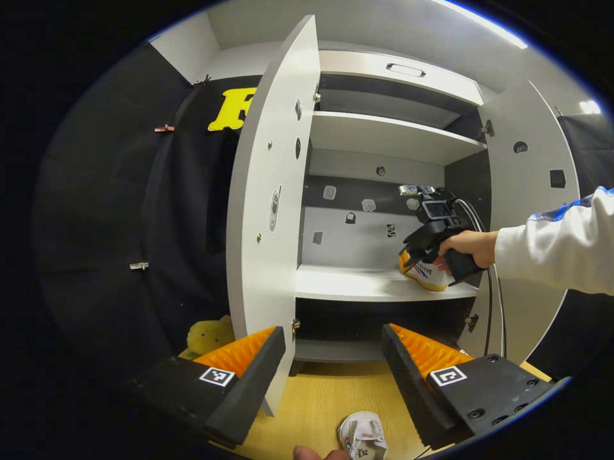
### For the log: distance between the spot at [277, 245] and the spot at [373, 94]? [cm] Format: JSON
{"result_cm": 58}

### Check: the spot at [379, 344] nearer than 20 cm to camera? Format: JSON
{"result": false}

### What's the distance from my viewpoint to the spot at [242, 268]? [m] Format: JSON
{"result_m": 0.16}

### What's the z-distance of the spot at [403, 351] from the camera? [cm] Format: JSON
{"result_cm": 9}

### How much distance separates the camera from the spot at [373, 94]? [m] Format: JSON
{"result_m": 0.46}

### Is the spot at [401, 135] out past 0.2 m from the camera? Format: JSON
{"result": true}

